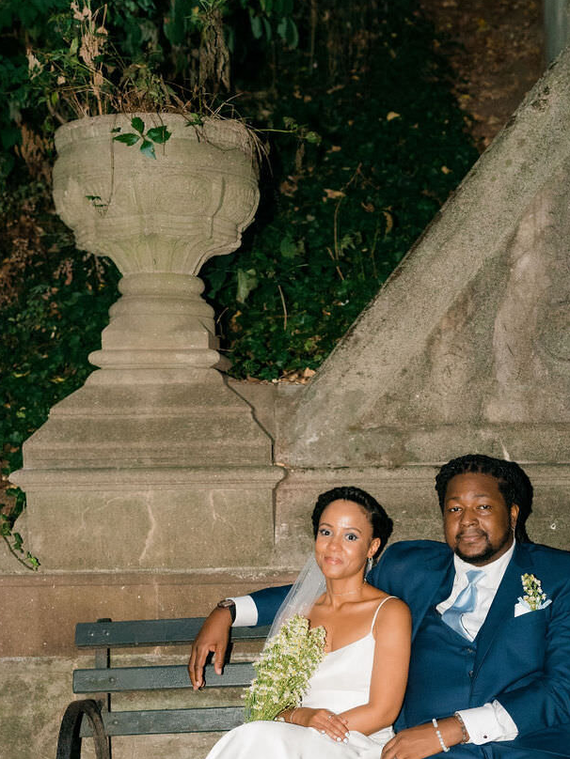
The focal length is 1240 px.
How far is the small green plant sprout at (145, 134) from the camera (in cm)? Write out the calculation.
Opposite edges: (112, 132), (156, 153)
Actual span ≈ 18.4 cm
Span in the image = √((156 - 112)² + (153 - 132)²) = 49 px
Distance from the camera = focal length × actual span / span in the image = 1240 × 18.4 / 49 = 465.6 cm
